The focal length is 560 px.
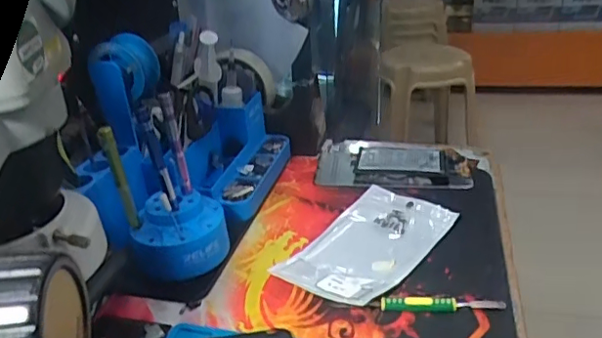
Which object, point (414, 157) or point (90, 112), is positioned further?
point (414, 157)

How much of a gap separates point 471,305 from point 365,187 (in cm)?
18.8

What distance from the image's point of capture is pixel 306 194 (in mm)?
550

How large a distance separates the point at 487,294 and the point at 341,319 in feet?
0.363

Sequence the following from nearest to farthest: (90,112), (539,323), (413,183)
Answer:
(90,112) → (413,183) → (539,323)

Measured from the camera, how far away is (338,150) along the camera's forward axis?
0.620 meters

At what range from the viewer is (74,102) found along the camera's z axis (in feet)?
1.568

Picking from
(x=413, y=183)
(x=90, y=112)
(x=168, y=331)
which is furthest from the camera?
(x=413, y=183)

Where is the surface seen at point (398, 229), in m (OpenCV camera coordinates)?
(0.084, 0.052, 0.483)

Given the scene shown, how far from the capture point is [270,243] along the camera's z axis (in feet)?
1.579

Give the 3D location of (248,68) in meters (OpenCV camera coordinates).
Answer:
(-0.056, -0.108, 0.605)

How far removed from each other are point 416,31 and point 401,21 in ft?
0.622

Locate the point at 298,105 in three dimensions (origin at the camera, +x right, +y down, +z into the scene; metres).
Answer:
(-0.003, -0.069, 0.616)

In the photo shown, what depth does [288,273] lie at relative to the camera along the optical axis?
435 millimetres

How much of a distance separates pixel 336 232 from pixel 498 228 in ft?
0.488

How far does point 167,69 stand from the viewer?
57.1cm

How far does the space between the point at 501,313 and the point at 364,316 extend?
0.315ft

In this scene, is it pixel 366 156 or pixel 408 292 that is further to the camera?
pixel 366 156

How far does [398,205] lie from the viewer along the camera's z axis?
19.85 inches

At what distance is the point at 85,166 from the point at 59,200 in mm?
153

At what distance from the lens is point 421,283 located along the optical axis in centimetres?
42.1

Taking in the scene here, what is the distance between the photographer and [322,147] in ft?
2.080

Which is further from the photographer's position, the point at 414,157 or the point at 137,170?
the point at 414,157
